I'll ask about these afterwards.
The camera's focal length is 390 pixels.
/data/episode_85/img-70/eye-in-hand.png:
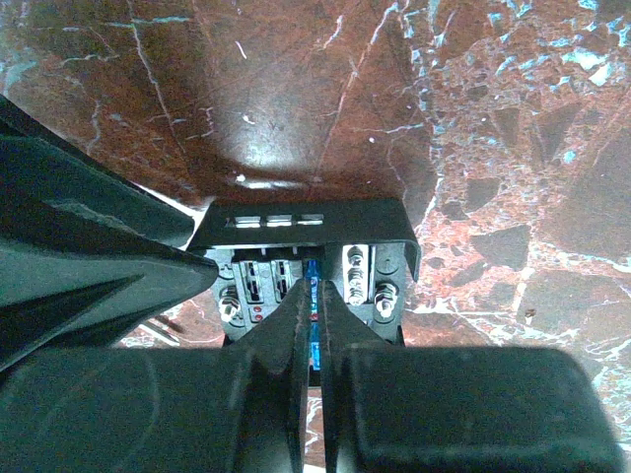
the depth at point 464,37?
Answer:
That's 12.9 cm.
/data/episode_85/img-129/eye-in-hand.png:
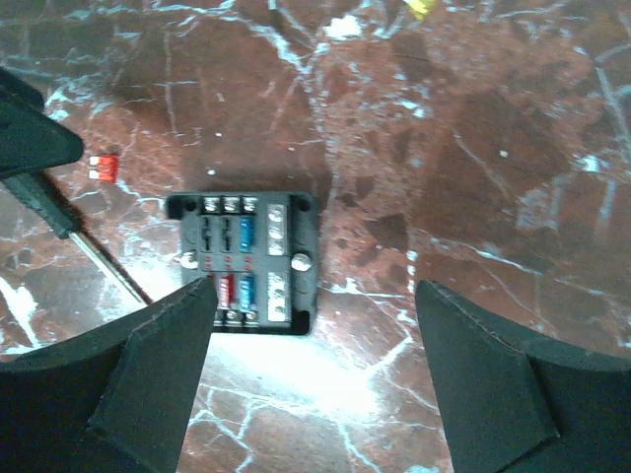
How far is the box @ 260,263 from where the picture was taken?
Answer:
Close to 23.1 cm.
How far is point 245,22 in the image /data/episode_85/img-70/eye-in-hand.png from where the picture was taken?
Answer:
It's about 12.8 cm away.
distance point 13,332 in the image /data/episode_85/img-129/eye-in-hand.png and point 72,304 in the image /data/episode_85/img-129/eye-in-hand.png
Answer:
About 5.2 cm apart.
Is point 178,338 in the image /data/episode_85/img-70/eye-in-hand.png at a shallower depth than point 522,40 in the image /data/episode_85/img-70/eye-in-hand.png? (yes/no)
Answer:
No.
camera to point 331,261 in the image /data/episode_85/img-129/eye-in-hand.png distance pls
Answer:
Roughly 25.1 cm.
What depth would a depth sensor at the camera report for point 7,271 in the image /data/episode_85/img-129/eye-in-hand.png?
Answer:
It's 27.3 cm away.
